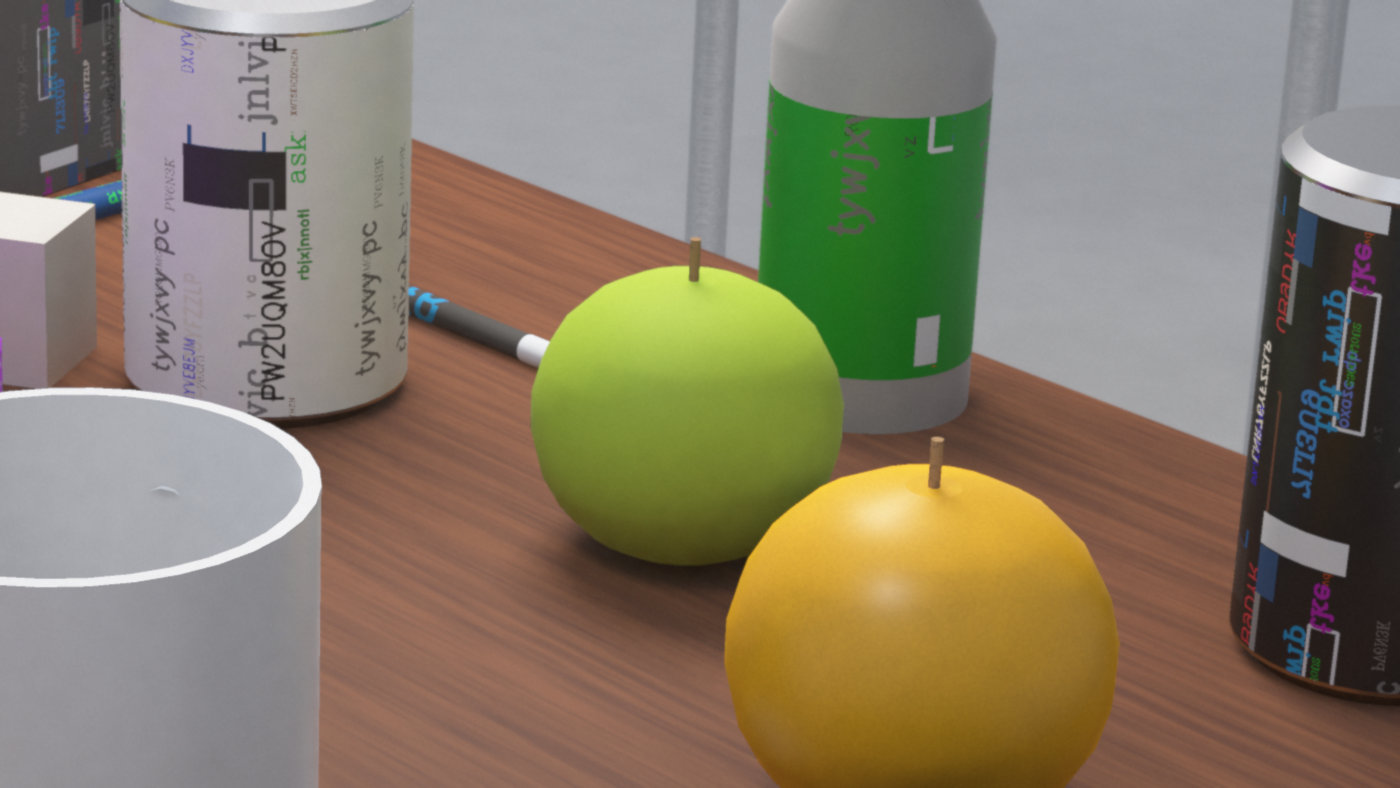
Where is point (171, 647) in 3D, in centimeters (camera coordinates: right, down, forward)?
(-8.6, 4.1, 58.5)

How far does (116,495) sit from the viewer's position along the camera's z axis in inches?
25.92

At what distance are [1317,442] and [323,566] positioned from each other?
0.764 feet

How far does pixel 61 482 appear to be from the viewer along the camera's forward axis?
0.66 meters

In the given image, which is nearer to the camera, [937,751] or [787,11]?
[937,751]

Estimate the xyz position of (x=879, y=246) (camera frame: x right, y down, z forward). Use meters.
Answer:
(0.046, -0.038, 0.919)

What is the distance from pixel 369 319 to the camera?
921 millimetres

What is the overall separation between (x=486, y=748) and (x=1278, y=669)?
0.594 feet

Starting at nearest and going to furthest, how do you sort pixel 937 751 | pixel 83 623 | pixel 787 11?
pixel 83 623, pixel 937 751, pixel 787 11

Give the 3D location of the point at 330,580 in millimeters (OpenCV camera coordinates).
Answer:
(-86, 43, 839)

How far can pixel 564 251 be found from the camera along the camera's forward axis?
1.06m

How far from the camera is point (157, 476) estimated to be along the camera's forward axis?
2.151 feet

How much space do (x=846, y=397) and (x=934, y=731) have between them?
24.9 centimetres

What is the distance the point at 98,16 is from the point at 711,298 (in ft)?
1.06

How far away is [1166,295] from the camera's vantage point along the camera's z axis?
9.410ft

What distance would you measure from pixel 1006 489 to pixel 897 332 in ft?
0.68

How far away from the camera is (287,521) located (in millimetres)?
603

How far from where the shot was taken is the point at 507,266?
1045 millimetres

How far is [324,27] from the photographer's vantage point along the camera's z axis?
88.4cm

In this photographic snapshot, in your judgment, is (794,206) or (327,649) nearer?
(327,649)

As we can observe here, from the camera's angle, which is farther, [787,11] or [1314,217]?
[787,11]

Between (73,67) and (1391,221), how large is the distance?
18.33 inches

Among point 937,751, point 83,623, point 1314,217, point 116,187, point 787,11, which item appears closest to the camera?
point 83,623
